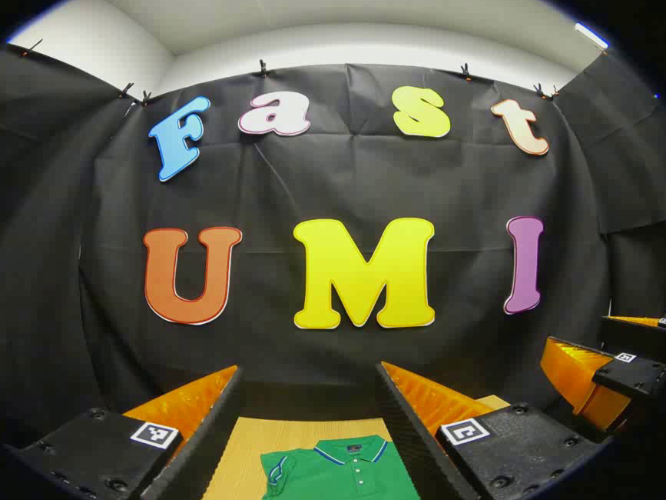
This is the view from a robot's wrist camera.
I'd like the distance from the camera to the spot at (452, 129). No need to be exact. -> 0.61 m
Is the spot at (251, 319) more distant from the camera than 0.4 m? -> Yep
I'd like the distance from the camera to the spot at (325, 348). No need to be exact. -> 0.53 m
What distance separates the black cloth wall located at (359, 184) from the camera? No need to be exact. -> 0.58 m
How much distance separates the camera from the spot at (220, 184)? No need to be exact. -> 0.56 m
